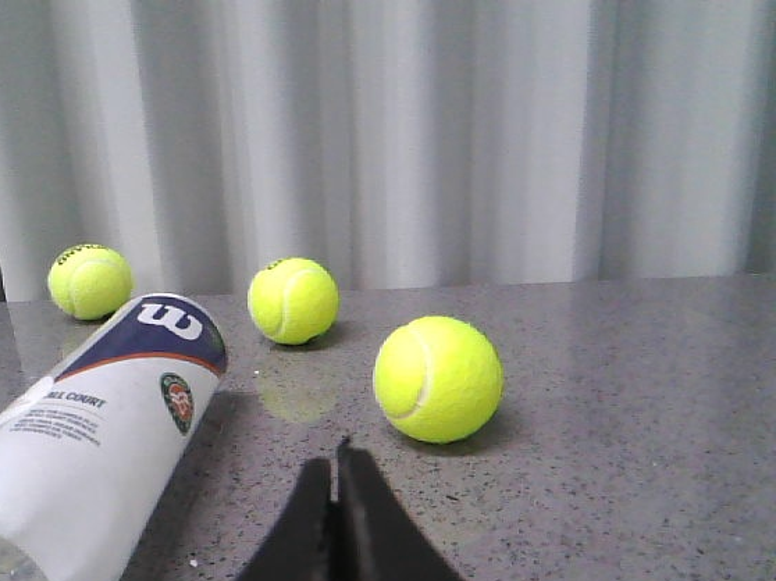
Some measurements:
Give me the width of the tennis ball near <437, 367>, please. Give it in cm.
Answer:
7 cm
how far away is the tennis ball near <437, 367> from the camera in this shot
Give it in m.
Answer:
0.33 m
